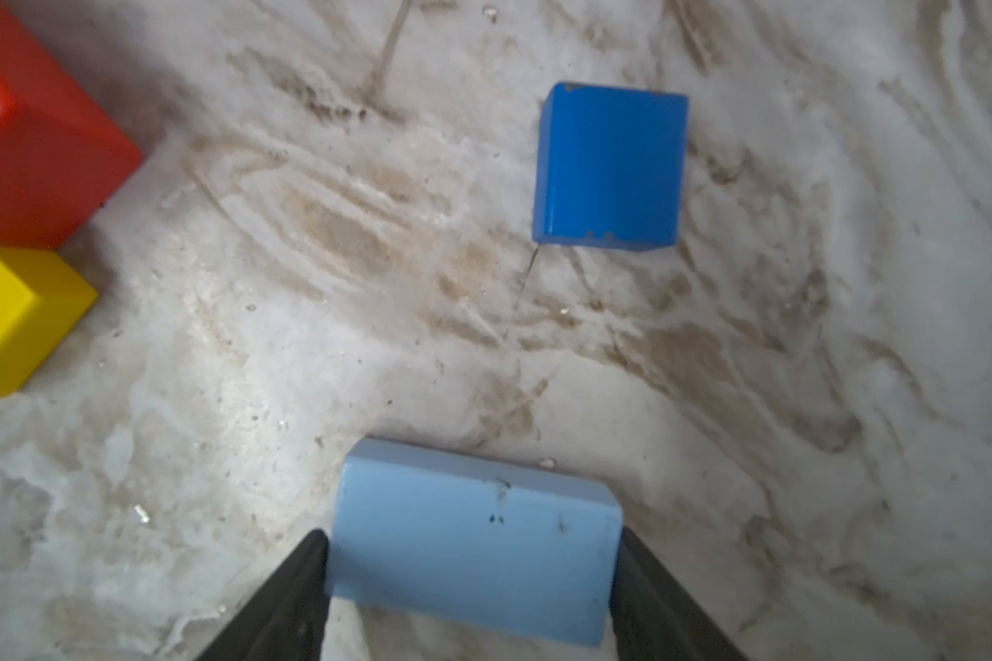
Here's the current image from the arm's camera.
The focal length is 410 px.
Operator: Using top-left origin pixel coordinates, which of the light blue block at [464, 539] or the red block at [11, 156] has the maximum vertical coordinate?
Robot: the light blue block
Operator: Suppose someone pokes the red block at [11, 156] so it slides left in the picture; does it go away from the centre or toward the centre of the frame?
Robot: away from the centre
Operator: Tapping the light blue block at [464, 539] on its left side as the camera sees it: will that move the light blue block at [464, 539] away from the red block at [11, 156]?
Robot: yes
